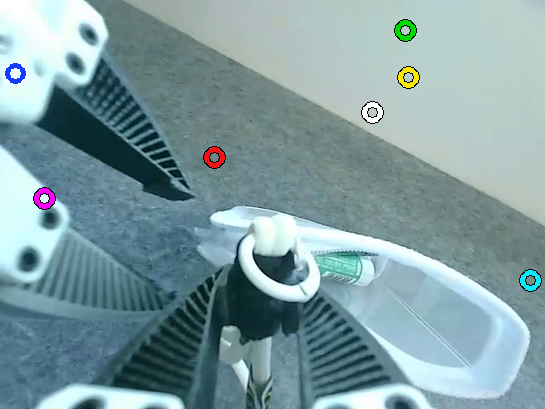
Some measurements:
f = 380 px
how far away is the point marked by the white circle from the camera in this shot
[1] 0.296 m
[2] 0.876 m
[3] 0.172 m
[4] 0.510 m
[4] 0.510 m
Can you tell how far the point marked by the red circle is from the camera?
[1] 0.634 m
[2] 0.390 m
[2] 0.390 m
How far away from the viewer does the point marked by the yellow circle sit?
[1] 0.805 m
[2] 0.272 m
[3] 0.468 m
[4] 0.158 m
[3] 0.468 m
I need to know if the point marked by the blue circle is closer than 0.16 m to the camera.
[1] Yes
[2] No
[1] Yes
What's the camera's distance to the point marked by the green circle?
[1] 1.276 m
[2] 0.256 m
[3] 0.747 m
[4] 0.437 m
[4] 0.437 m
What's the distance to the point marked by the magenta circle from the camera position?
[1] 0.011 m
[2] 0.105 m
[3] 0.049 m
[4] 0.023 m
[2] 0.105 m
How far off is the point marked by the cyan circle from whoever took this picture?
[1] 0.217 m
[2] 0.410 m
[2] 0.410 m
